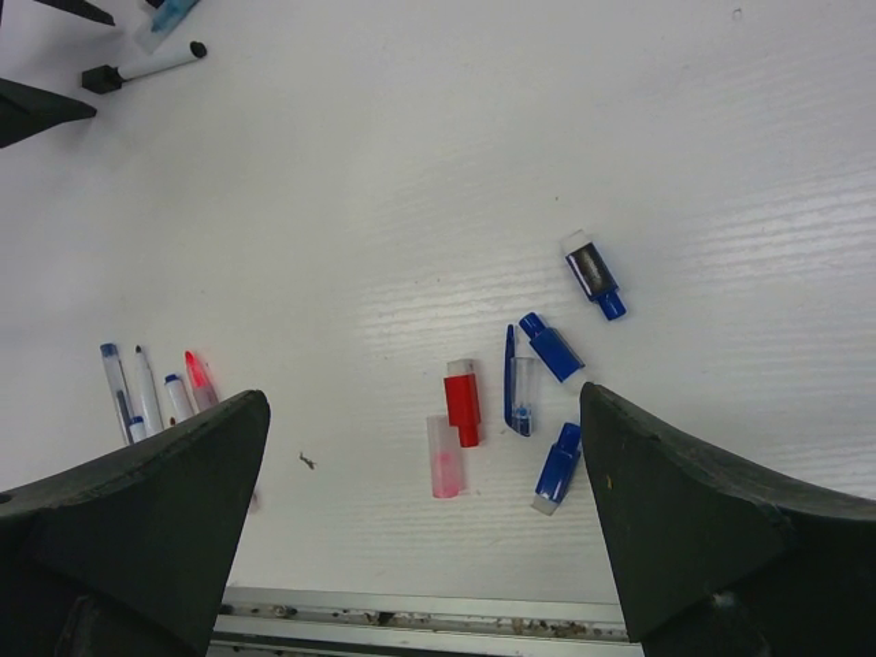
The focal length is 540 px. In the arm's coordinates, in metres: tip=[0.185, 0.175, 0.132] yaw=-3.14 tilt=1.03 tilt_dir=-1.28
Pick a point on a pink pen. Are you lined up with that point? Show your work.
Pink pen: at (201, 389)
Spot straight below the gripper: (529, 393)
Gap right in the picture ≈ -0.200 m
Gap up in the picture ≈ 0.002 m
Picture right, in the arm's axes = (cos(yaw), sin(yaw)) = (cos(-3.14), sin(-3.14)) = (-1.000, -0.002)
Picture up, in the arm's axes = (-sin(yaw), cos(yaw)) = (0.002, -1.000)
Move = gap right · picture right + gap up · picture up = -0.200 · (-1.000, -0.002) + 0.002 · (0.002, -1.000) = (0.200, -0.002) m
Goal = tip + move = (0.185, 0.175) + (0.200, -0.002) = (0.385, 0.173) m
Distance to move = √(0.200² + (-0.002)²) = 0.200 m
Lined up (within 0.02 m)? 0.200 ≥ 0.02, so no
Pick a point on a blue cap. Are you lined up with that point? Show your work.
Blue cap: at (609, 301)
Spot straight below the gripper: (529, 393)
Gap right in the picture ≈ 0.037 m
Gap up in the picture ≈ 0.038 m
Picture right, in the arm's axes = (cos(yaw), sin(yaw)) = (cos(-3.14), sin(-3.14)) = (-1.000, -0.002)
Picture up, in the arm's axes = (-sin(yaw), cos(yaw)) = (0.002, -1.000)
Move = gap right · picture right + gap up · picture up = 0.037 · (-1.000, -0.002) + 0.038 · (0.002, -1.000) = (-0.037, -0.038) m
Goal = tip + move = (0.185, 0.175) + (-0.037, -0.038) = (0.148, 0.137) m
Distance to move = √((-0.037)² + (-0.038)²) = 0.053 m
Lined up (within 0.02 m)? 0.053 ≥ 0.02, so no
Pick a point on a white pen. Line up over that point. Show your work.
White pen: at (151, 409)
Spot straight below the gripper: (529, 393)
Gap right in the picture ≈ -0.245 m
Gap up in the picture ≈ -0.011 m
Picture right, in the arm's axes = (cos(yaw), sin(yaw)) = (cos(-3.14), sin(-3.14)) = (-1.000, -0.002)
Picture up, in the arm's axes = (-sin(yaw), cos(yaw)) = (0.002, -1.000)
Move = gap right · picture right + gap up · picture up = -0.245 · (-1.000, -0.002) + (-0.011) · (0.002, -1.000) = (0.245, 0.011) m
Goal = tip + move = (0.185, 0.175) + (0.245, 0.011) = (0.430, 0.186) m
Distance to move = √(0.245² + 0.011²) = 0.245 m
Lined up before the move (within 0.02 m)? 0.245 ≥ 0.02, so no
